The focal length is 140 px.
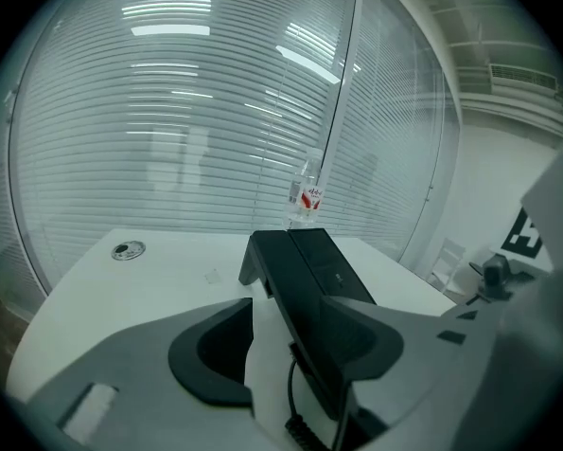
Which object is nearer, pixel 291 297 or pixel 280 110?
pixel 291 297

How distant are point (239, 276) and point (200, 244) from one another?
5.32 inches

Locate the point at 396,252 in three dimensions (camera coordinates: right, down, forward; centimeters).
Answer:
(86.8, 19.8, 88.8)

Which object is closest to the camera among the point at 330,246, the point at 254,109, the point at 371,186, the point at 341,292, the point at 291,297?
the point at 291,297

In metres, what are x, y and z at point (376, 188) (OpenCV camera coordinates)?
(0.417, -0.168, 0.554)

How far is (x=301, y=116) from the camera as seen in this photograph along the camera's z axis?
339mm

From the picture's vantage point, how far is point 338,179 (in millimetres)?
464

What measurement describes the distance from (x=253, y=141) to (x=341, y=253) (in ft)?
1.05

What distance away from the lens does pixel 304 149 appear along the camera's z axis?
382 millimetres

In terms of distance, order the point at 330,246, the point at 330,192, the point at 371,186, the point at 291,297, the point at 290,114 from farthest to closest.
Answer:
the point at 371,186 > the point at 330,192 > the point at 290,114 > the point at 330,246 > the point at 291,297

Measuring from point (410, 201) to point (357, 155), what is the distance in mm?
614

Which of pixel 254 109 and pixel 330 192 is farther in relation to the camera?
pixel 330 192

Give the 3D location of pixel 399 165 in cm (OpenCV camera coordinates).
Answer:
(59.1, -30.7, 56.5)

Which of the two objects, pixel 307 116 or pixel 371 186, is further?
pixel 371 186

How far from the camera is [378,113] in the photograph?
1.358 ft

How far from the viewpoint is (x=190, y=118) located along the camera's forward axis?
0.802 feet

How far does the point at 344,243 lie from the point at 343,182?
21.8 cm

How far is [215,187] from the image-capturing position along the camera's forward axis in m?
0.33

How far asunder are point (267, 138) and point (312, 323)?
0.39m

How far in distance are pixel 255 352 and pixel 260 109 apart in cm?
46.1

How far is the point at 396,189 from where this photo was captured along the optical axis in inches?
24.48

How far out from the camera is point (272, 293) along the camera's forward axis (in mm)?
129

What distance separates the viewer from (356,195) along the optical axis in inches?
20.59
